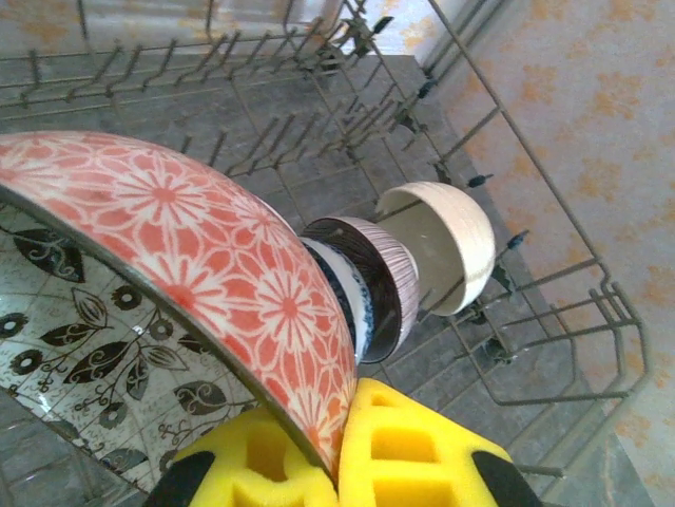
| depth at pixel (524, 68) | 529 millimeters. |
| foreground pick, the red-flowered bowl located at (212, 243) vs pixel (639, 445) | The red-flowered bowl located at (212, 243). |
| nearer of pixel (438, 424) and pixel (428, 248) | Pixel (438, 424). |
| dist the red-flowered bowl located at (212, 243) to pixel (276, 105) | 431 millimeters. |
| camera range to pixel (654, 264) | 455 millimeters. |
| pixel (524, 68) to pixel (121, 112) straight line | 478 millimeters. |
